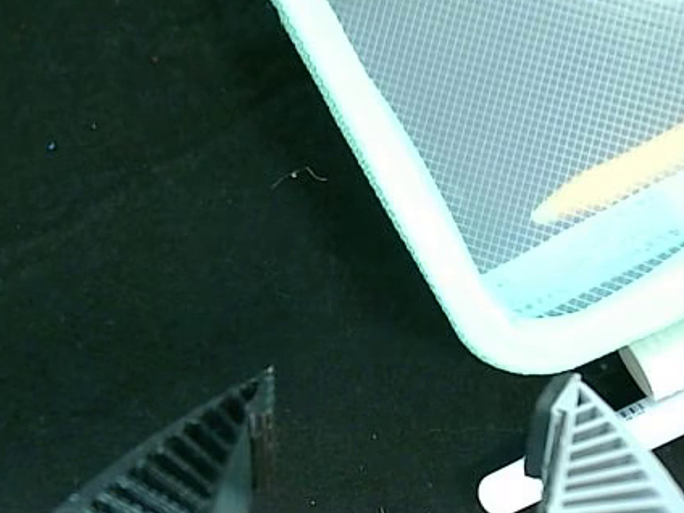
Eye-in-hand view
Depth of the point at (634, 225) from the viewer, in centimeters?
18.5cm.
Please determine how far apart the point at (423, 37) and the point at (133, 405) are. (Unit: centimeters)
12.4cm.
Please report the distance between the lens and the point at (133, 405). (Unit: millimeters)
199mm.
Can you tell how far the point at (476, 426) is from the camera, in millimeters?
193mm.
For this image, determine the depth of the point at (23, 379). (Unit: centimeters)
20.1cm.
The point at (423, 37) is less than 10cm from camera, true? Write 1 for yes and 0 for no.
0
